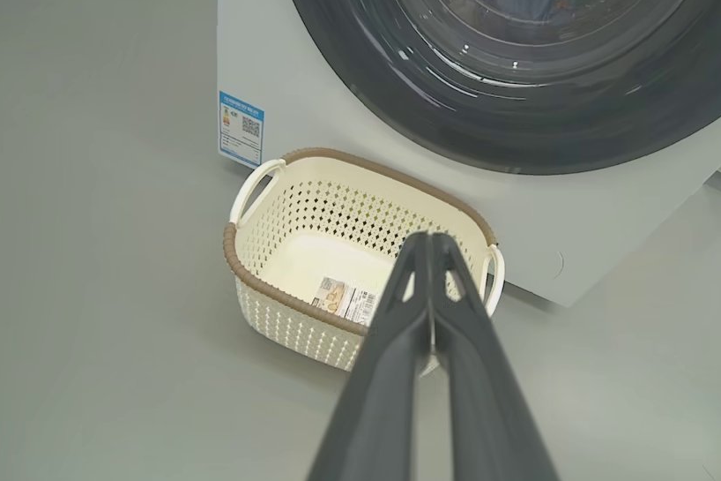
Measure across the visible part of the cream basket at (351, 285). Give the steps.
Physical size ≈ 25.3 cm
Endpoints: (320, 361), (399, 172)
Size in the image = √((399 - 320)² + (361 - 172)²) = 205 px
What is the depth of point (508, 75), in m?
0.486
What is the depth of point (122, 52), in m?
0.770
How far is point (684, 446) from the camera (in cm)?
62.0
